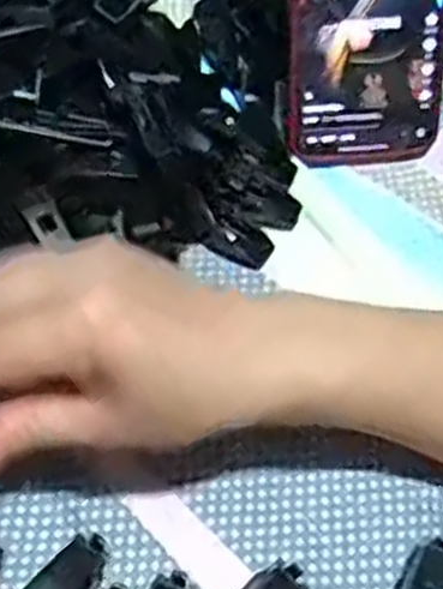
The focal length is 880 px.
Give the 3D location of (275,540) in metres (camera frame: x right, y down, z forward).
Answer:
(0.021, 0.097, 0.344)

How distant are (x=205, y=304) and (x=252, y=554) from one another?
0.104m

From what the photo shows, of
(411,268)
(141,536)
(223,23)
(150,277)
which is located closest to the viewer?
(150,277)

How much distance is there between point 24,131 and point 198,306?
5.50 inches

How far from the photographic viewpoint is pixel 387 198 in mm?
438

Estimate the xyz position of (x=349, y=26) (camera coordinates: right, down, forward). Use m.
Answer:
(0.060, -0.125, 0.420)

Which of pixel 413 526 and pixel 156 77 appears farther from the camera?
pixel 156 77

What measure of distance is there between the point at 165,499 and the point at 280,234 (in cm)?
14.1

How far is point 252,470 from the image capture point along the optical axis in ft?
1.178

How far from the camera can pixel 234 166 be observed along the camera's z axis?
1.375 feet

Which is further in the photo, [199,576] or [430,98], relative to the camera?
[430,98]

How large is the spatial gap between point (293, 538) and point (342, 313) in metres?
0.091

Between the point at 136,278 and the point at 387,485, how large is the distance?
139 mm

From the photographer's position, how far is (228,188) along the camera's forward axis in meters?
0.415

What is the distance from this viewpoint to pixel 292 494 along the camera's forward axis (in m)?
0.355

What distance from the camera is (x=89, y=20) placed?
0.440m

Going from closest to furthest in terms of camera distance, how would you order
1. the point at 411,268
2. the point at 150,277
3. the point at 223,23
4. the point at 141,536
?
the point at 150,277, the point at 141,536, the point at 411,268, the point at 223,23

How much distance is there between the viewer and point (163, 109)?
42.2 cm

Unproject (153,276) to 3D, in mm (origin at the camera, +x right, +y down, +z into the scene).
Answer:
(-24, -6, 308)

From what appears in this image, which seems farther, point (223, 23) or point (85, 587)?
point (223, 23)

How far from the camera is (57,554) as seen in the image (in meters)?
0.333

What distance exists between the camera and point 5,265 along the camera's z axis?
31.0 centimetres

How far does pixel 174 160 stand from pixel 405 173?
11.9 cm
